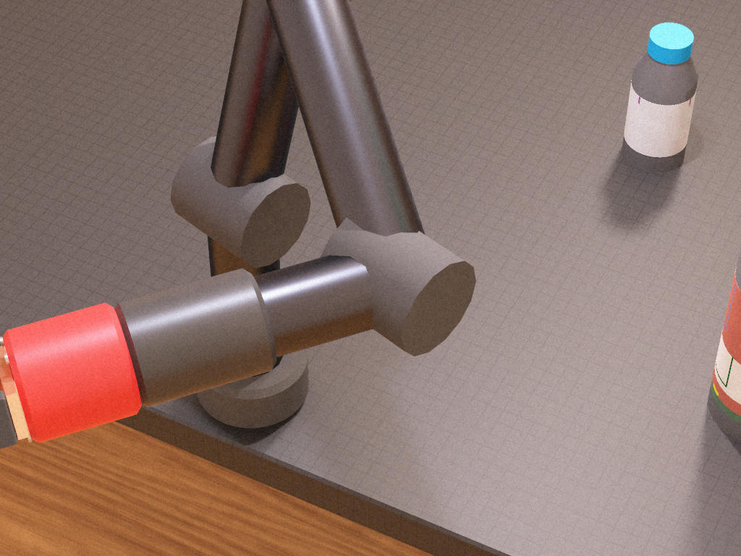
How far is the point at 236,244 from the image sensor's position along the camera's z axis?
0.95 metres

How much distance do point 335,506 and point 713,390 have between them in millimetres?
244

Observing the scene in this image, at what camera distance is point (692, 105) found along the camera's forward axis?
3.967 ft

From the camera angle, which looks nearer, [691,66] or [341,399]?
[341,399]

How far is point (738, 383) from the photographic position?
1.03 meters

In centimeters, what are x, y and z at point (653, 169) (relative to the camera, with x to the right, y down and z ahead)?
(20.3, -7.8, 123.7)

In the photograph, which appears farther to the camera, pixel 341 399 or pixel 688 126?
pixel 688 126

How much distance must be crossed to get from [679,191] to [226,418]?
37.9 centimetres

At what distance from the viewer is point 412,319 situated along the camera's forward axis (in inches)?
32.66

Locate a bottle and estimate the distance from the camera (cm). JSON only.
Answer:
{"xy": [661, 100], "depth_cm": 119.3}

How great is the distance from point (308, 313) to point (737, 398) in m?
0.34

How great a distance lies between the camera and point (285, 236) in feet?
3.20

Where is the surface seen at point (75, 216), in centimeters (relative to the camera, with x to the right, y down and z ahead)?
(-20.6, -4.3, 120.4)

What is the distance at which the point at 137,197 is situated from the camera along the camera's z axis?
121.8 cm

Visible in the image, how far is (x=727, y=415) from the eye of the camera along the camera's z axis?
105.8 cm

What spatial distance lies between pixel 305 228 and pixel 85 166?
173 millimetres

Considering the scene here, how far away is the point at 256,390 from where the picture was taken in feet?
3.43

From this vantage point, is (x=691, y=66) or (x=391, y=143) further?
(x=691, y=66)
